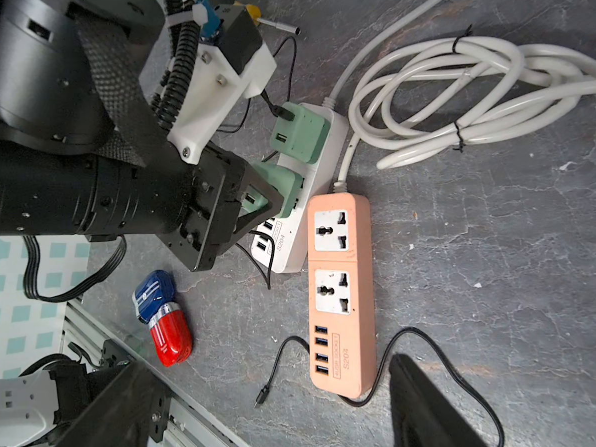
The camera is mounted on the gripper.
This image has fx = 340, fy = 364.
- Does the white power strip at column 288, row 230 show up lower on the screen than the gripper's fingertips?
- No.
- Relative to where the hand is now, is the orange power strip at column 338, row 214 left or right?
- Right.
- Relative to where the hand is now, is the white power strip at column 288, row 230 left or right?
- Right.
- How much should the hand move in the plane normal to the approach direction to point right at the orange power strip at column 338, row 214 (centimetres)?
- Right: 6.3 cm, down: 5.5 cm.
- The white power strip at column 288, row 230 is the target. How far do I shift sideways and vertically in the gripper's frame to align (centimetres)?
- Right: 2.0 cm, down: 8.5 cm.
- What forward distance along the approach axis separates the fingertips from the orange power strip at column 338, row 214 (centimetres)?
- Approx. 19.9 cm.
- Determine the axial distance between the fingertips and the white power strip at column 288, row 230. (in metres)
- Approx. 0.220 m.
